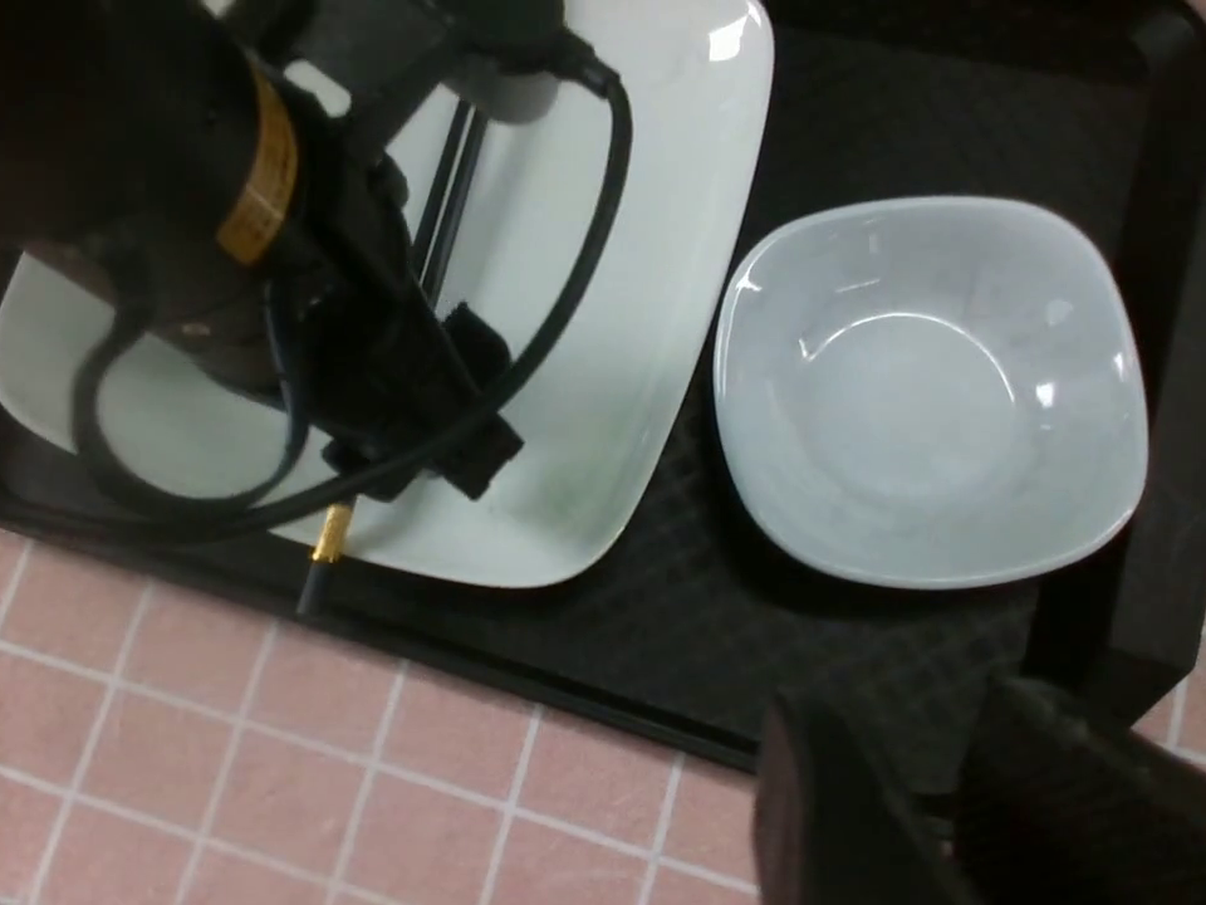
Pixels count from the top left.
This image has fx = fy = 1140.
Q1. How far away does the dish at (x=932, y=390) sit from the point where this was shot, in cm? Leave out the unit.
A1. 39.1

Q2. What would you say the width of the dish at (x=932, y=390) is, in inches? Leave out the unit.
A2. 5.1

